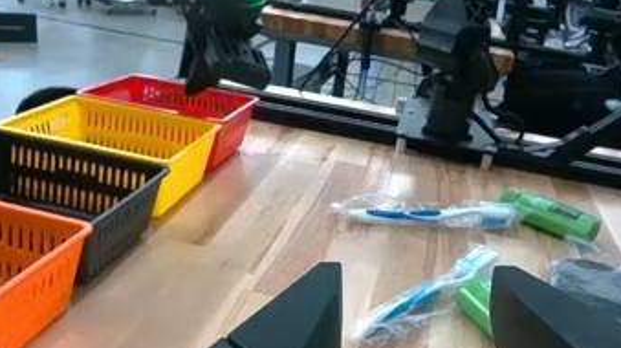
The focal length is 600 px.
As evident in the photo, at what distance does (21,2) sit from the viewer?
178.56 inches

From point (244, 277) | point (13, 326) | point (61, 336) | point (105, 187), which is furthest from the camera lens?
point (105, 187)

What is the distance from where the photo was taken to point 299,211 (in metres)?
0.545

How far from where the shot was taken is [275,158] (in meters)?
0.667

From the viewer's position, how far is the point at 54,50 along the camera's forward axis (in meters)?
4.339

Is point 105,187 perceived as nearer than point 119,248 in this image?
No

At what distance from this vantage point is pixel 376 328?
38.2cm

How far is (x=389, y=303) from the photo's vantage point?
0.407 metres

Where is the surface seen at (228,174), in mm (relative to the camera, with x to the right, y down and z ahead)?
(-81, 2, 607)

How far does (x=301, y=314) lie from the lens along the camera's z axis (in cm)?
8.3

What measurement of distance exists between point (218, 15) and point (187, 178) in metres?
0.146

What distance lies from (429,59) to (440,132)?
0.095 meters

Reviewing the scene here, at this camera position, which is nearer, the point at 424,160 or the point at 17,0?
the point at 424,160

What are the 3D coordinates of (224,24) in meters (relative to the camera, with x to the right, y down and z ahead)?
(-0.075, -0.133, 0.545)

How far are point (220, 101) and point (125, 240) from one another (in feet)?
0.906

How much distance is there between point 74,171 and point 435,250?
299 millimetres

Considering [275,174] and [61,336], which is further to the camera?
[275,174]

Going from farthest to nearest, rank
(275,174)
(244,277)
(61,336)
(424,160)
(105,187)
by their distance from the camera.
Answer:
(424,160), (275,174), (105,187), (244,277), (61,336)

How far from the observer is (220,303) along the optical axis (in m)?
0.403

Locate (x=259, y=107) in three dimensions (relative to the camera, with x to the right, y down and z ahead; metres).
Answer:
(-0.066, -0.088, 0.806)

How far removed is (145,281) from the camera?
421 millimetres

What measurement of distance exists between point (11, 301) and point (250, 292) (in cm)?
15.3

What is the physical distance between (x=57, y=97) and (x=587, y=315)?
25.11 inches
